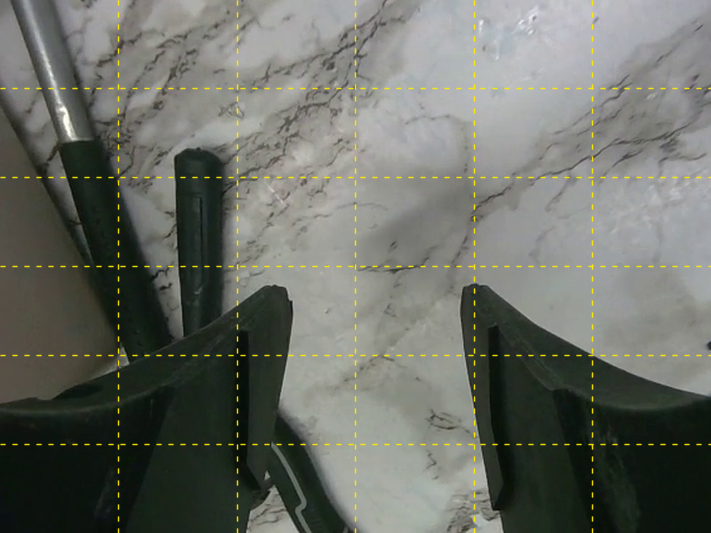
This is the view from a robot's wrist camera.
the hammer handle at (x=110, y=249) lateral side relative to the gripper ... Left.
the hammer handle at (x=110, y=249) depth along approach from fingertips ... 1.7 inches.
